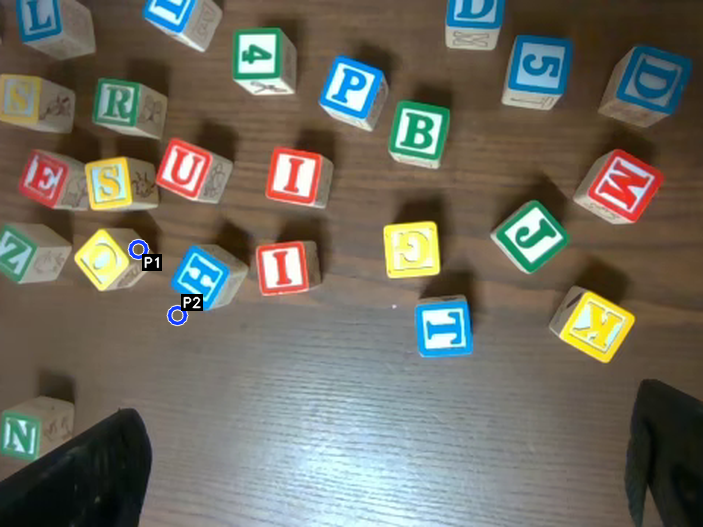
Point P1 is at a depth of 323 mm.
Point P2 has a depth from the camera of 334 mm.
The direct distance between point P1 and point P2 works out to 52 mm.
